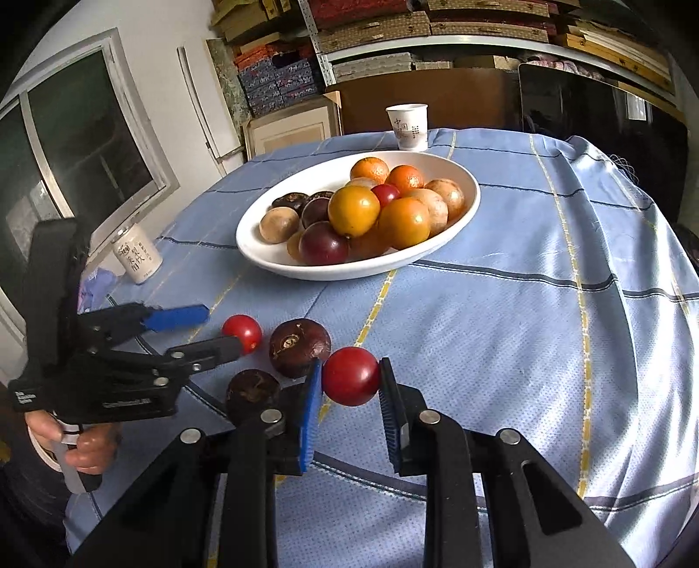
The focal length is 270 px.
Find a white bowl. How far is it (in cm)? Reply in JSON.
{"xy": [350, 273], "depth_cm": 18.5}
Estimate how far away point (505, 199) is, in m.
0.26
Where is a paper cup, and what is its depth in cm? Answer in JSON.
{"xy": [407, 127], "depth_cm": 38.3}
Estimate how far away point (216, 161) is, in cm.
131.2
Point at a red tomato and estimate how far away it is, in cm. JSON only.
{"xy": [243, 332], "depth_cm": 18.2}
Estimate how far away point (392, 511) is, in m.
0.10
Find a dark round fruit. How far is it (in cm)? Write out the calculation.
Location: (299, 348)
Edges: (272, 364), (323, 326)
Size in pixels = √((323 − 272)² + (364 − 326)²) = 64 px
Actual size ≈ 4.2 cm
Depth = focal length × actual size ÷ size in pixels = 270 × 4.2 ÷ 64 = 17.7 cm
